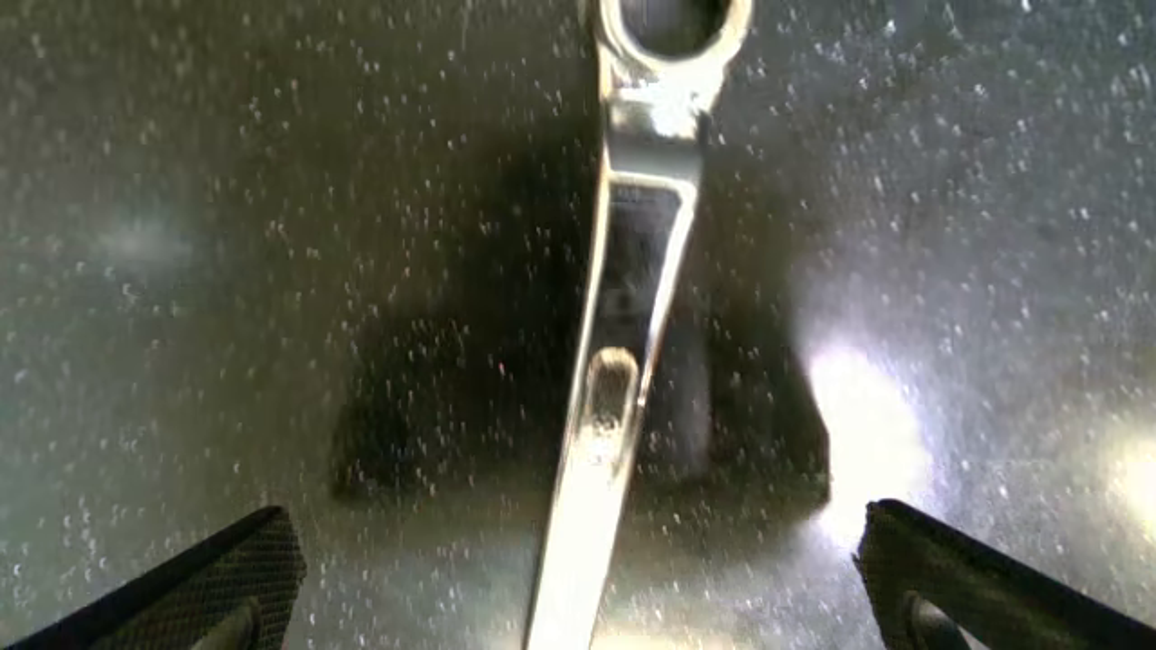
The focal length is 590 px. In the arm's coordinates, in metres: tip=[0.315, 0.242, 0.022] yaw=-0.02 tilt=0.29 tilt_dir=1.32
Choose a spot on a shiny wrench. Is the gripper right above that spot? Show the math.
Shiny wrench: pixel (615, 362)
Going straight down, the gripper lands at: (567, 523)
Error right in the picture: about 0.008 m
Error up in the picture: about 0.029 m
Picture right, in the arm's axes = (cos(yaw), sin(yaw)) = (cos(-0.02), sin(-0.02)) = (1.000, -0.020)
Picture up, in the arm's axes = (-sin(yaw), cos(yaw)) = (0.020, 1.000)
Move = error right * picture right + error up * picture up = 0.008 * (1.000, -0.020) + 0.029 * (0.020, 1.000) = (0.009, 0.029) m
Target = tip + move = (0.315, 0.242) + (0.009, 0.029) = (0.324, 0.271) m
Distance to move = sqrt(0.009^2 + 0.029^2) = 0.030 m
Lined up (within 0.02 m)? 0.030 >= 0.02, so no
